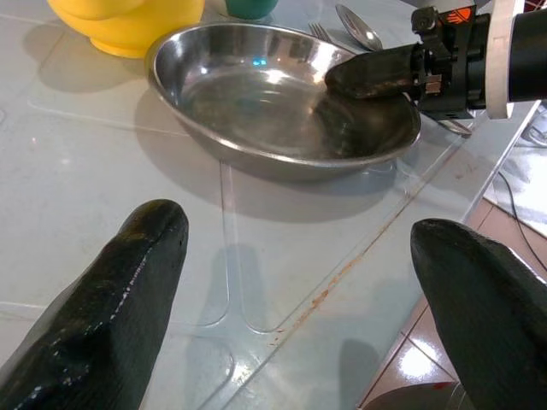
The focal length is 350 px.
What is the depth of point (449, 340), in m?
0.082
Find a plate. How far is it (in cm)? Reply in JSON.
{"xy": [282, 102], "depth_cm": 24.4}
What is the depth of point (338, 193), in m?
0.188
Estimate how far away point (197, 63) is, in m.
0.233
